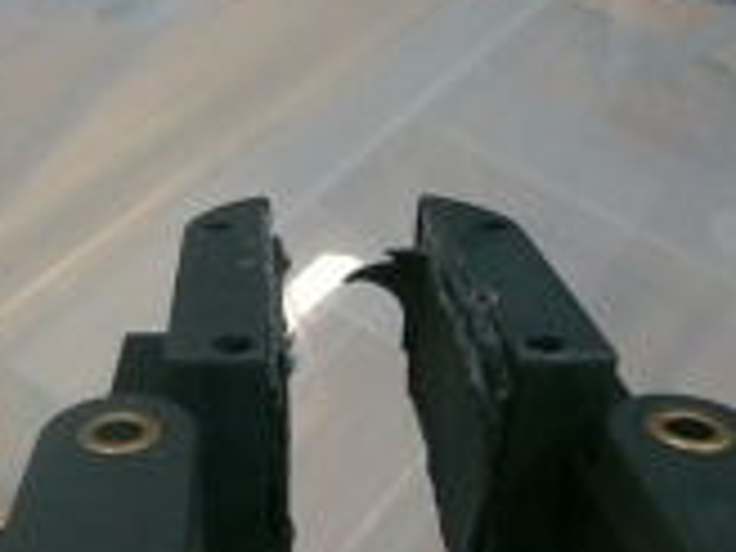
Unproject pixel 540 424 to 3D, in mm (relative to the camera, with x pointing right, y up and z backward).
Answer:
(15, -13, -86)

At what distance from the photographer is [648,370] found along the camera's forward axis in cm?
40.8

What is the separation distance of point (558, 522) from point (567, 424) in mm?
10

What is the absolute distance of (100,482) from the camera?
6.9cm

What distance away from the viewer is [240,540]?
8.6 cm

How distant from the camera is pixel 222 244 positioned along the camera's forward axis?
110mm

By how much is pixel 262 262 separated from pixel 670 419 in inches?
1.74

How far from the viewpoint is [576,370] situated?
0.08 m

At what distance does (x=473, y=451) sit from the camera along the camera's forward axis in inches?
3.61

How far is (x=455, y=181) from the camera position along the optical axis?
47.0 centimetres

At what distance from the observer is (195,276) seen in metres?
0.10

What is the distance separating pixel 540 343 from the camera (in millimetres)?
88

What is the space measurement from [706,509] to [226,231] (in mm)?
65

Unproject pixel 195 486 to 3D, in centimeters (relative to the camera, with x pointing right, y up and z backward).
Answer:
(-1.3, -1.6, -7.1)

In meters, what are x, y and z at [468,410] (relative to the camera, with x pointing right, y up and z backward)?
(0.009, -0.013, -0.094)
